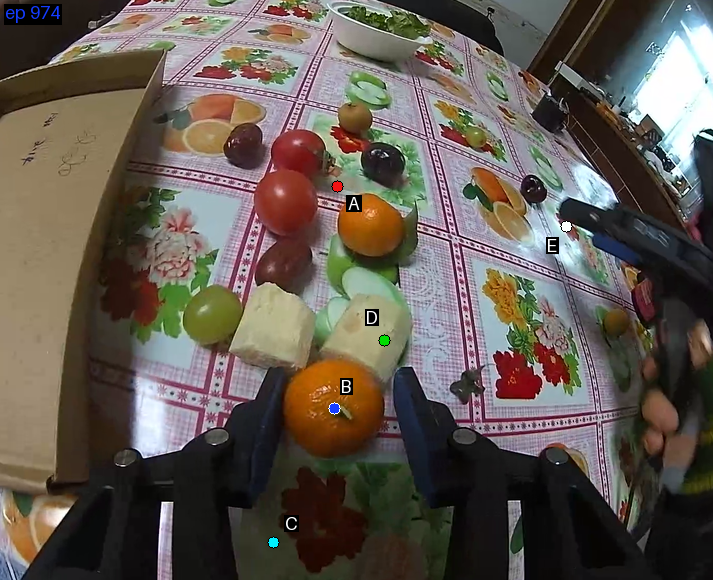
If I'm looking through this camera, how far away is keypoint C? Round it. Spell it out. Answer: Nine centimetres
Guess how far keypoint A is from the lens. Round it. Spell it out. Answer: Twenty centimetres
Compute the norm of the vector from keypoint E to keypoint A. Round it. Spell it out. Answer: Twenty-five centimetres
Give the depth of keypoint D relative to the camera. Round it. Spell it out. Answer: Twelve centimetres
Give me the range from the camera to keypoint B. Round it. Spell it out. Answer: Ten centimetres
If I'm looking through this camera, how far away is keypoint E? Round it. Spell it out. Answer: Twenty-eight centimetres
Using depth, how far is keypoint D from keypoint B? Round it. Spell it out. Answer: Four centimetres
